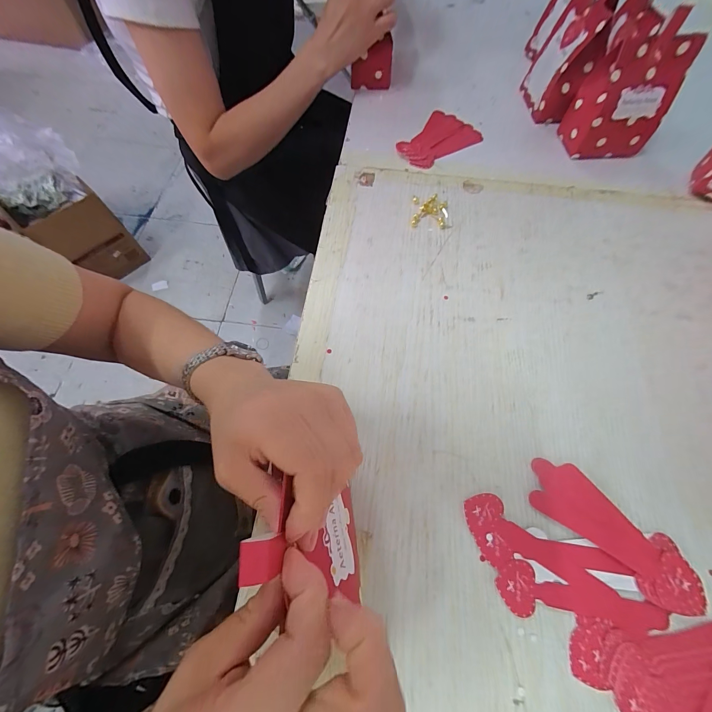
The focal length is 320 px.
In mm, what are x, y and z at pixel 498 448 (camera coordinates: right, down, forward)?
(127, 82, 282)

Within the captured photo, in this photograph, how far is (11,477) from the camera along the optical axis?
0.189m

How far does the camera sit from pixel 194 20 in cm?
42.0

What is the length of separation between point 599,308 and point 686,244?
0.505 ft

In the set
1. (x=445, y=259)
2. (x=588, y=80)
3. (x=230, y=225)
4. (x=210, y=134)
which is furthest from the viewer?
(x=230, y=225)

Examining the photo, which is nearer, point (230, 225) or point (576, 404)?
point (576, 404)

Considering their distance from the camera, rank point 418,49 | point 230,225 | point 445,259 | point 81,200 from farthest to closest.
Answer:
point 81,200 > point 230,225 > point 418,49 > point 445,259

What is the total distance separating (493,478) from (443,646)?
0.125m

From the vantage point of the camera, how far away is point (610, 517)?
254 mm

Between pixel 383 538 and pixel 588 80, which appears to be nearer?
pixel 383 538

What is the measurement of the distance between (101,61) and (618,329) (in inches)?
104.70

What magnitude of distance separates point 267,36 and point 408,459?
97.3 cm

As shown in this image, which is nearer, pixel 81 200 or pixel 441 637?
pixel 441 637

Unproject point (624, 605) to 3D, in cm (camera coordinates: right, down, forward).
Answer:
(19.9, 18.5, 23.4)

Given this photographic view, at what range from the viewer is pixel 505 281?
354mm

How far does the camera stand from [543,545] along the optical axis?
24.9 cm

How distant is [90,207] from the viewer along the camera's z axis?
106.6 cm

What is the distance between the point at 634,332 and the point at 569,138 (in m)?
0.289

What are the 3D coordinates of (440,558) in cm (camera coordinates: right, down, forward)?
(6.6, 15.8, 24.8)

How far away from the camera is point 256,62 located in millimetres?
794

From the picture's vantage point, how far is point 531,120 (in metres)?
0.471

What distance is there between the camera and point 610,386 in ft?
1.014

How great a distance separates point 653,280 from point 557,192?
0.157 meters
